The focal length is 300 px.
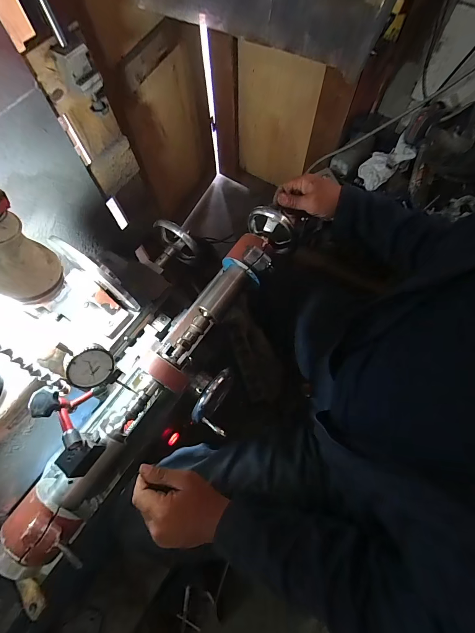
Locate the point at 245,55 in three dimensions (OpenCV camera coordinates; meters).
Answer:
(0.026, -0.809, 0.922)

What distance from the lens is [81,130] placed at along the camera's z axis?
64.1 centimetres

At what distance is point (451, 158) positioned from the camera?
799mm

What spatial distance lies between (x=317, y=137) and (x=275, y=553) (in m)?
1.38

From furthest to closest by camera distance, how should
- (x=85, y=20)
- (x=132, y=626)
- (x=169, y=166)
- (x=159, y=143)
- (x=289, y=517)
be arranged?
(x=169, y=166)
(x=159, y=143)
(x=132, y=626)
(x=85, y=20)
(x=289, y=517)

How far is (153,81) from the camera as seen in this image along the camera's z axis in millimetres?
888

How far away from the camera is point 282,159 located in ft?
4.46

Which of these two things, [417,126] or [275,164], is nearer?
[417,126]

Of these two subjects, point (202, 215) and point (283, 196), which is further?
point (202, 215)

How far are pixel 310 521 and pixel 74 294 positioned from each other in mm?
595

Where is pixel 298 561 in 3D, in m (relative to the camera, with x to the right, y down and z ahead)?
(0.078, 0.312, 0.379)

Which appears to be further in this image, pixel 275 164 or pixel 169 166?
pixel 275 164

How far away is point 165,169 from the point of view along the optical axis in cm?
121.6

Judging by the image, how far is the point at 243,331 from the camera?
3.291 ft

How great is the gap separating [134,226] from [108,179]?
171mm

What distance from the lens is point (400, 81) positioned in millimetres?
781

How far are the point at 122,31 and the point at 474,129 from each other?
0.95 meters

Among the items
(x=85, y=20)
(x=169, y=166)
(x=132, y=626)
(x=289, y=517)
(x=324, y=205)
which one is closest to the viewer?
(x=289, y=517)

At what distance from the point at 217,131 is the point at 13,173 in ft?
3.21

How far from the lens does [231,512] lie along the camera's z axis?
0.41 meters

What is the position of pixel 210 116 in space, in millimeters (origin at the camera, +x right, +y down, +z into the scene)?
(-113, -843, 1249)

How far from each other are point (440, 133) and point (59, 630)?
1.63m

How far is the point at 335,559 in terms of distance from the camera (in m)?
0.38
